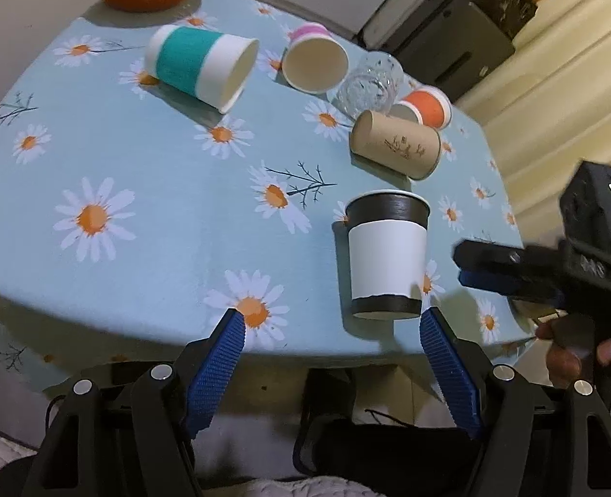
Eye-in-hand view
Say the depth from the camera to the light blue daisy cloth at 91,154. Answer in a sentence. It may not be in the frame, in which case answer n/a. Along the camera's viewing axis, the light blue daisy cloth at 91,154 is 184mm out.
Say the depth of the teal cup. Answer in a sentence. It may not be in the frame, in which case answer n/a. The teal cup has a depth from the camera of 200mm.
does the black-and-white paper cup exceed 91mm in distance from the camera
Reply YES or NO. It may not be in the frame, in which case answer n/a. YES
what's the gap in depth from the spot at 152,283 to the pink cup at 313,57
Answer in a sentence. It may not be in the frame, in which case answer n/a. The pink cup at 313,57 is more remote from the camera than the spot at 152,283 by 104mm.
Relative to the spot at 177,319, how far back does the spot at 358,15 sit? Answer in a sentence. The spot at 358,15 is farther from the camera than the spot at 177,319 by 1061mm.
